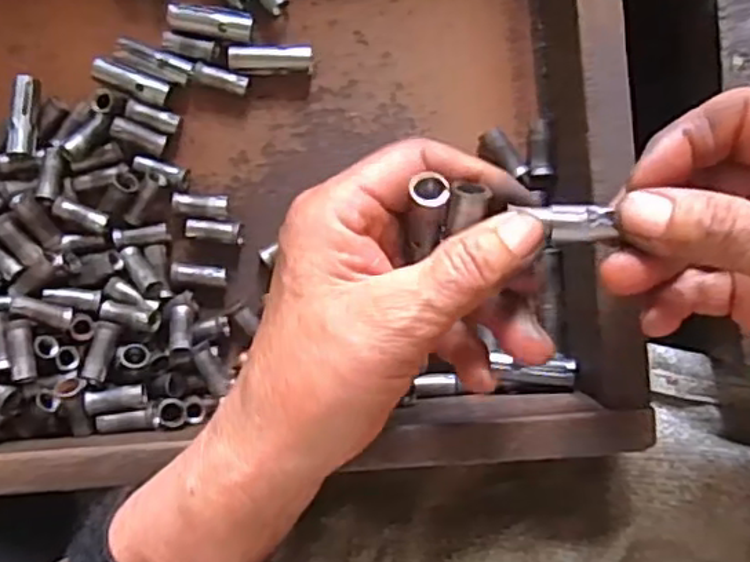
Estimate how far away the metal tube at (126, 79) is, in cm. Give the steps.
Edge pixels: (91, 65), (168, 98)
Real span ≈ 3.7 cm
Span in pixels = √((168 − 91)² + (98 − 65)²) = 84 px
Focal length ≈ 780 px
Distance from the camera = focal length × real span ÷ span in pixels = 780 × 3.7 ÷ 84 = 34.4 cm
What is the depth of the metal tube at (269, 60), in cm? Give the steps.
Edge pixels: (226, 61), (313, 60)
Real span ≈ 3.9 cm
Span in pixels = √((313 − 226)² + (61 − 60)²) = 87 px
Distance from the camera = focal length × real span ÷ span in pixels = 780 × 3.9 ÷ 87 = 35.0 cm
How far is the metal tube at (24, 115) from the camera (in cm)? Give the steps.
Edge pixels: (27, 74), (19, 156)
Real span ≈ 3.7 cm
Span in pixels = √((27 − 19)² + (156 − 74)²) = 82 px
Distance from the camera = focal length × real span ÷ span in pixels = 780 × 3.7 ÷ 82 = 35.2 cm
